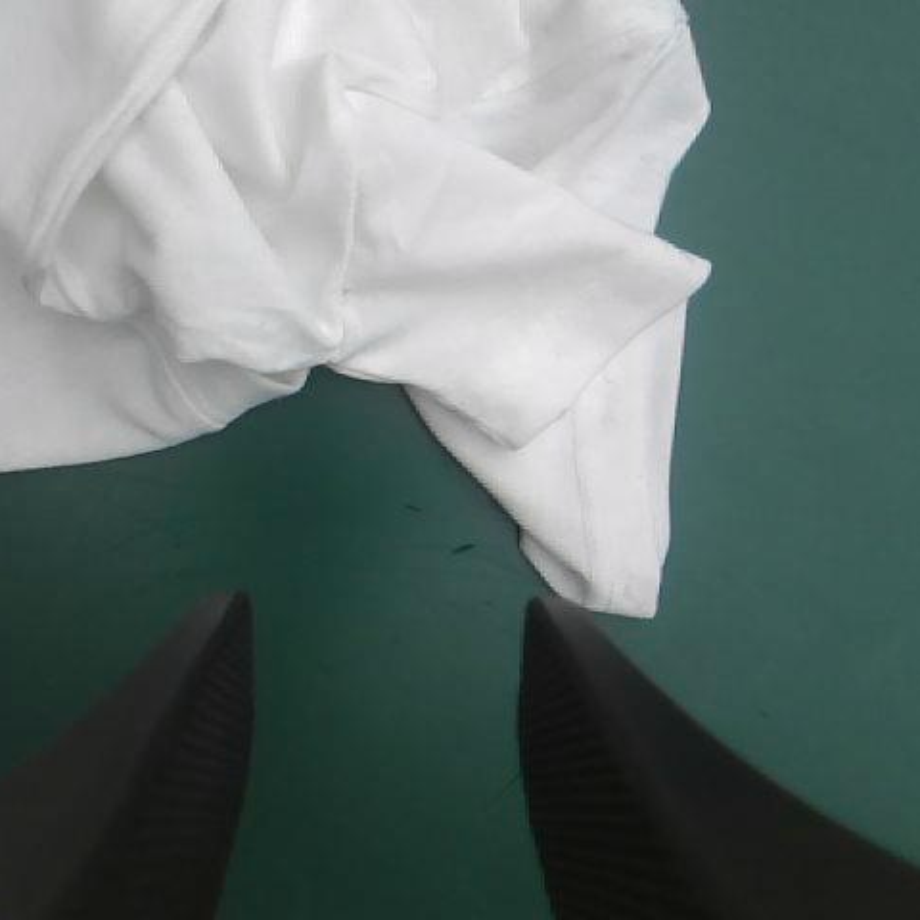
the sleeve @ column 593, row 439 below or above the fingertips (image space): above
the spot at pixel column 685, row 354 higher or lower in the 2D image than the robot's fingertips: higher
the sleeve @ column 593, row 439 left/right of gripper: right
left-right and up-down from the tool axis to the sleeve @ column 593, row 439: right 0.059 m; down 0.027 m
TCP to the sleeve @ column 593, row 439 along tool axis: 0.143 m
